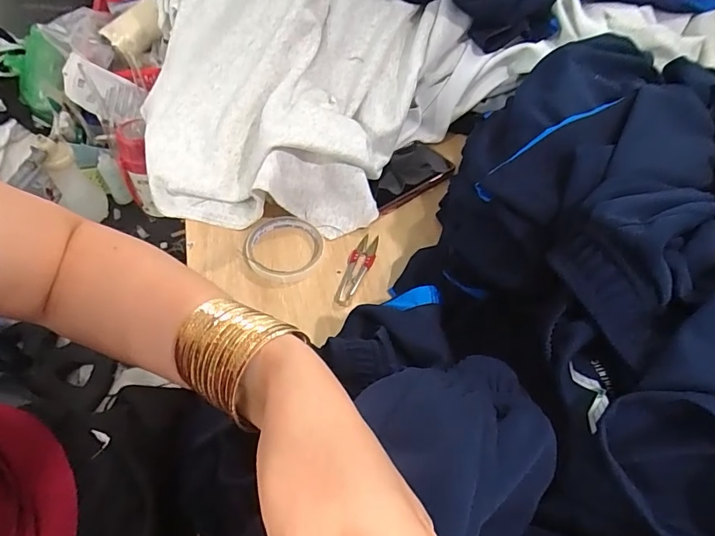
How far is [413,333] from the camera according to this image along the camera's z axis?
37.0cm

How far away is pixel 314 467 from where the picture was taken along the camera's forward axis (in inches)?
6.14

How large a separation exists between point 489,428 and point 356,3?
0.54m

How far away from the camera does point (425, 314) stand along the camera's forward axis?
38.9 centimetres

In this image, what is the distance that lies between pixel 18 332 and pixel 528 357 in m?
1.43

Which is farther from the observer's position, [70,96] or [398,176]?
[70,96]

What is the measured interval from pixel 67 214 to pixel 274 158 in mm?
222

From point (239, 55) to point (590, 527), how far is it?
23.02 inches

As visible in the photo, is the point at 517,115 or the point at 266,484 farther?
the point at 517,115

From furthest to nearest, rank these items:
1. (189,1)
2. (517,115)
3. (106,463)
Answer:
(189,1) > (517,115) > (106,463)

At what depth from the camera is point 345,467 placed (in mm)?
157

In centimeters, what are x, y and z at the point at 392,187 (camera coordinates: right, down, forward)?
(5.1, -11.9, 65.2)

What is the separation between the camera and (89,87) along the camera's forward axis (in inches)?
38.95

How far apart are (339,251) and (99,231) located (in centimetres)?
26.5

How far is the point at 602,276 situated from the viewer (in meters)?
0.28

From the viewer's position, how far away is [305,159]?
0.51 m

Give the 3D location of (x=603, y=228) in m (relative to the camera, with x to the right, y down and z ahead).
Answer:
(0.158, -0.026, 0.284)

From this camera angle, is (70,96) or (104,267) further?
(70,96)

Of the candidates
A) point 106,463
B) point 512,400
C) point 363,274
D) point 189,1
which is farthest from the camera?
point 189,1

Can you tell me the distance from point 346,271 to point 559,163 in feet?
0.78

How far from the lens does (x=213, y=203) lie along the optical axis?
1.794 feet

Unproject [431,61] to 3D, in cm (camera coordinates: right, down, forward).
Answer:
(9.7, -27.0, 58.1)

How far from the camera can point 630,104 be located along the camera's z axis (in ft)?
1.29
